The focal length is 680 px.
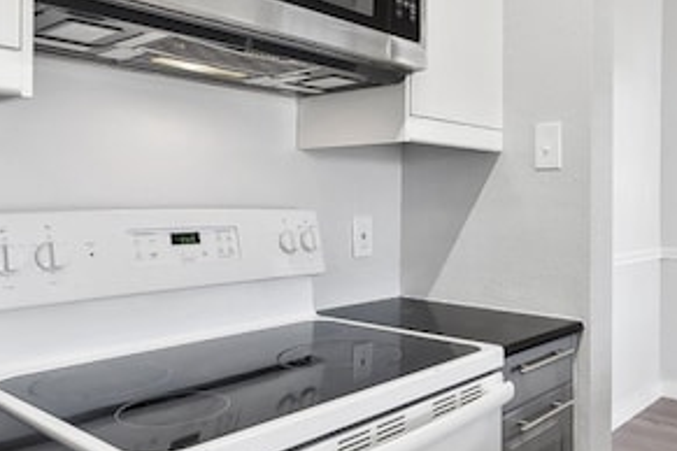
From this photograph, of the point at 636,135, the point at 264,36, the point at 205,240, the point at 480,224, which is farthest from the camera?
the point at 636,135

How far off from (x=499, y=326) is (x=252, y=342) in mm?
565

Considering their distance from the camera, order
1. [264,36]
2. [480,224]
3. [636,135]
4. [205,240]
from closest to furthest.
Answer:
1. [264,36]
2. [205,240]
3. [480,224]
4. [636,135]

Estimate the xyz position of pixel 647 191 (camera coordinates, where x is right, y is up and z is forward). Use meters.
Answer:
(1.69, 0.18, 3.47)

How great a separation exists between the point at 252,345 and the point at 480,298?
0.66 meters

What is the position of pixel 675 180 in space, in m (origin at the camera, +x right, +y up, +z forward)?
(1.89, 0.25, 3.53)

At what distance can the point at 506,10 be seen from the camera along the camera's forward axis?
1748 millimetres

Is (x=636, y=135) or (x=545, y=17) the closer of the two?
(x=545, y=17)

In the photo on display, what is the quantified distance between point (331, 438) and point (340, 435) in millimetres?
19

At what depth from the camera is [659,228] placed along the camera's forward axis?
3593 millimetres

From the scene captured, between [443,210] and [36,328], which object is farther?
[443,210]

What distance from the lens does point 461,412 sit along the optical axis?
1.20m

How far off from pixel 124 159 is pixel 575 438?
124 cm

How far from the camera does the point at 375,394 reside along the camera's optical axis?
3.60 ft

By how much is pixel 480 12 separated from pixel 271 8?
69 centimetres

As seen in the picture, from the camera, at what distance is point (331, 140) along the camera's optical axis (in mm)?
1720

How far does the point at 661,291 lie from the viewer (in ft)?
11.8

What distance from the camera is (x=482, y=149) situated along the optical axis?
1.73 meters

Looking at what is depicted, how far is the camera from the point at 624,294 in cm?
324

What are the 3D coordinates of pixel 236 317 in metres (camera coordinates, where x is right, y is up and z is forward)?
(-0.22, -0.21, 1.62)

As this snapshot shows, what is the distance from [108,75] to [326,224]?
67 centimetres

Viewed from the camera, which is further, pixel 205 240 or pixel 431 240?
pixel 431 240

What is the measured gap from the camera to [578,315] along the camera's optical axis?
1614mm
